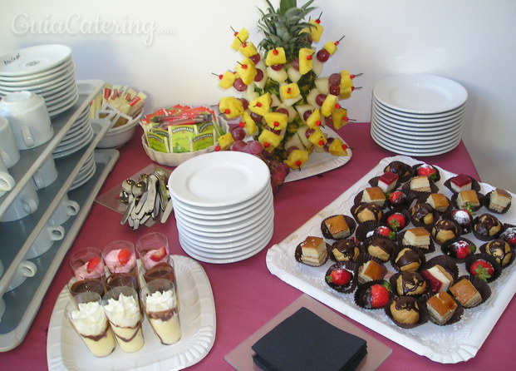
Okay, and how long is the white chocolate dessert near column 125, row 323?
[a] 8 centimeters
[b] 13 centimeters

[a] 8 centimeters

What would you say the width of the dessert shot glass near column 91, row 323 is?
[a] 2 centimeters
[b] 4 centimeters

[b] 4 centimeters

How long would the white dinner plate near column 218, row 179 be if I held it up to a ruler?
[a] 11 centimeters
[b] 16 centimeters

[b] 16 centimeters

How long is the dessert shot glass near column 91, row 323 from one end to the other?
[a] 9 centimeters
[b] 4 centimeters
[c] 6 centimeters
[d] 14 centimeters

[a] 9 centimeters

